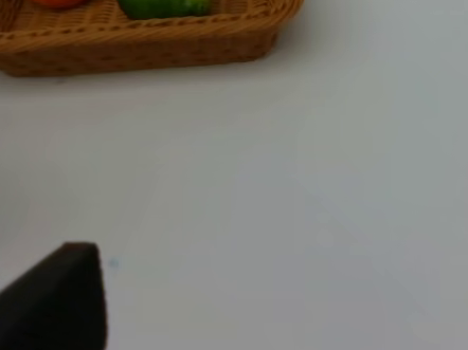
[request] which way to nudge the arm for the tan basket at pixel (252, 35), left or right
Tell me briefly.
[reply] Measured against the claw, the tan basket lies left.
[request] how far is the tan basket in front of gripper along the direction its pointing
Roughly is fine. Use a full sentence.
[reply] Counting only the direction the gripper points, the tan basket is ahead of the jaw tips by 41 centimetres.
